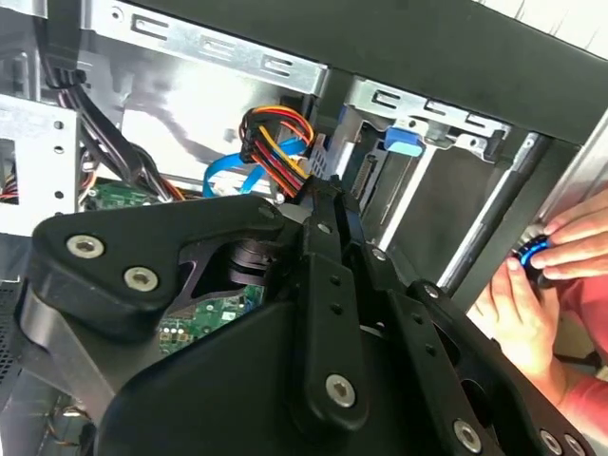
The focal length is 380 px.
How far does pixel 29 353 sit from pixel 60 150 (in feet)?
0.33

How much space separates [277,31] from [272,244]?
0.08m

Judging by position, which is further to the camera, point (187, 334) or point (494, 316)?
point (494, 316)

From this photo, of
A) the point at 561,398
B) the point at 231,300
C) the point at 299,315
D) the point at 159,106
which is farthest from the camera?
the point at 561,398

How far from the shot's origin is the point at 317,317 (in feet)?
0.25

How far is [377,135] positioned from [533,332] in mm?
416

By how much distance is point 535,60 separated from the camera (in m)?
0.15

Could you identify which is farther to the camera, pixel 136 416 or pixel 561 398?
pixel 561 398

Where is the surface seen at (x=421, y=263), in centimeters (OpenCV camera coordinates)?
(8.7, 2.7, 27.5)

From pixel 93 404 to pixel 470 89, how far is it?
16.3 cm

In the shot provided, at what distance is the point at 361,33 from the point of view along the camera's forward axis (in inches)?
5.35

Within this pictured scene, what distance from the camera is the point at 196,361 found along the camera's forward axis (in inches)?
2.51

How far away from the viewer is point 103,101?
234 millimetres

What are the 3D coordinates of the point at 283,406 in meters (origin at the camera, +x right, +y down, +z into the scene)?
(-0.003, 0.030, 0.063)

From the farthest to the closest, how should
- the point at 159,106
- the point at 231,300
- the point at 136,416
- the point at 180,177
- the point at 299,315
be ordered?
the point at 231,300
the point at 180,177
the point at 159,106
the point at 299,315
the point at 136,416

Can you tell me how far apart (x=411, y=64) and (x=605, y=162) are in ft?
1.34

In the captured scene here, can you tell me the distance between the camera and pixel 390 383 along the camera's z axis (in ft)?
0.26

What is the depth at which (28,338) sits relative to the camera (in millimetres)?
74

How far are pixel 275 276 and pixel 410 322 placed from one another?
0.04 meters

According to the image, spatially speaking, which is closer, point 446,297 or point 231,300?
point 446,297

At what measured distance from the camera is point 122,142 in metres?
0.19

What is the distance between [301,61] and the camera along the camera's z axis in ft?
0.46

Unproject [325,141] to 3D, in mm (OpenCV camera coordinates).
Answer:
(14, -50, 223)
